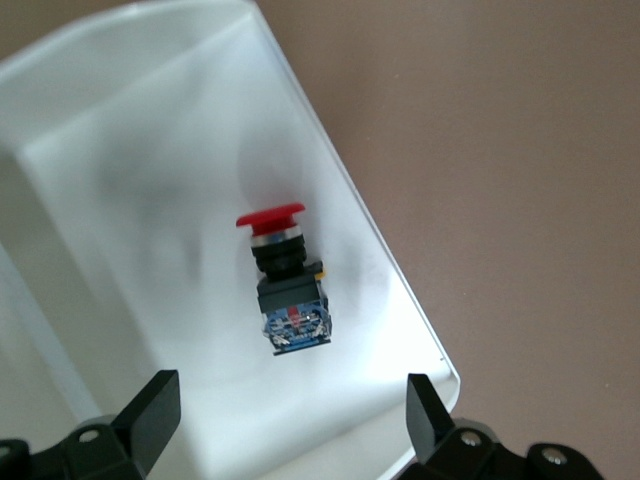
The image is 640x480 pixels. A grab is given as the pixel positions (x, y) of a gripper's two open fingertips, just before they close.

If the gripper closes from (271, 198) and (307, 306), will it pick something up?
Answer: No

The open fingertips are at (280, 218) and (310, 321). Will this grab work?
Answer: No

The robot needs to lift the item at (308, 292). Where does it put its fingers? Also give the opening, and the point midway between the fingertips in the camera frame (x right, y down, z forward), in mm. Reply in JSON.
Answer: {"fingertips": [[248, 282], [344, 257]], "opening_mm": 62, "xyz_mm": [-16, 18, 240]}

